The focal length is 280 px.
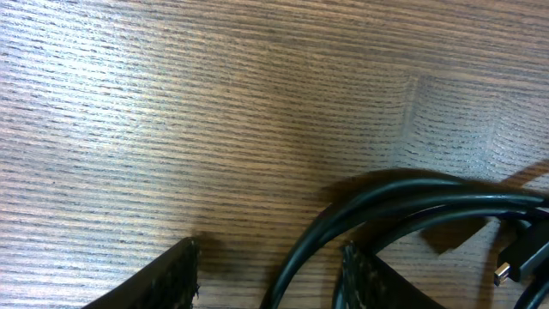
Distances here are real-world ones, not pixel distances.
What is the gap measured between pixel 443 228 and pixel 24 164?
5.92 inches

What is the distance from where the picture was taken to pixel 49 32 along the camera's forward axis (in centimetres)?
8.2

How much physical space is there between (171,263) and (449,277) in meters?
0.111

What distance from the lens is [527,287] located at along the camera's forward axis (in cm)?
12.0

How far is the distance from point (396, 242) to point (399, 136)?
4.2 centimetres

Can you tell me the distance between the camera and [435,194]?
0.335 ft

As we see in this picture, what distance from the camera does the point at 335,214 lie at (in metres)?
0.100

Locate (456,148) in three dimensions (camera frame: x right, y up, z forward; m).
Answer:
(0.070, 0.003, 0.106)

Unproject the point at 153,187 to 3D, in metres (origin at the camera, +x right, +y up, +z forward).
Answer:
(-0.041, -0.011, 0.093)

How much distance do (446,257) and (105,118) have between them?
5.42 inches

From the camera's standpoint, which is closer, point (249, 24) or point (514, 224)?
point (249, 24)

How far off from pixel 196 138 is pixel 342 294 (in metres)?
0.081

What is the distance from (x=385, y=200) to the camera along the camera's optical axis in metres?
0.102

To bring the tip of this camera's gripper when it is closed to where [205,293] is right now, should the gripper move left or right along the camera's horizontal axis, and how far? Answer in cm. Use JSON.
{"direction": "left", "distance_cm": 2.5}

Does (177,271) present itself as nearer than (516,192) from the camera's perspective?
Yes

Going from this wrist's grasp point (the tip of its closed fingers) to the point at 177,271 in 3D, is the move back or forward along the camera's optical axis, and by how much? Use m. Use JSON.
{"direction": "back", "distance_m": 0.018}

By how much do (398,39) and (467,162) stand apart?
5.5 cm

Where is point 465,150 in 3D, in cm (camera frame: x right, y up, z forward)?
(7.4, 0.2, 10.7)

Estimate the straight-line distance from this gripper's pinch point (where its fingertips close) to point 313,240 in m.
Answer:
0.016

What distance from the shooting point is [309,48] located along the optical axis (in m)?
0.093

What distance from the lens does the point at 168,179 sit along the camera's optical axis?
9.3cm

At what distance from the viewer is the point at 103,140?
0.089 meters

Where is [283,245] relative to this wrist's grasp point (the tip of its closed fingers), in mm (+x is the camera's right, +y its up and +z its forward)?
(4, 0, 8)

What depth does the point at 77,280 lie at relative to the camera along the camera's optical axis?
95mm
